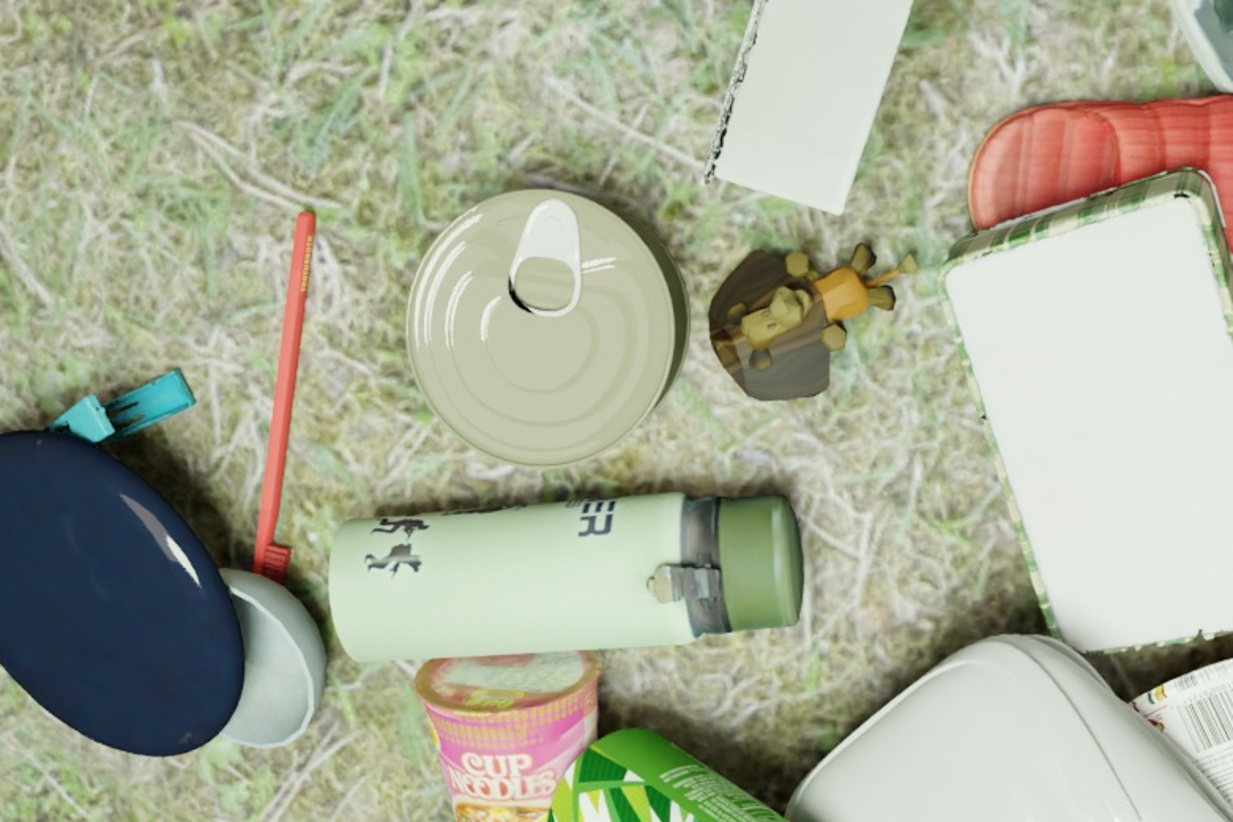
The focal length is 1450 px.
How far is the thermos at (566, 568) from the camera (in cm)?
72.2
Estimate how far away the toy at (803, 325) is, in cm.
68.0
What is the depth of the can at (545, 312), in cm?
69.9
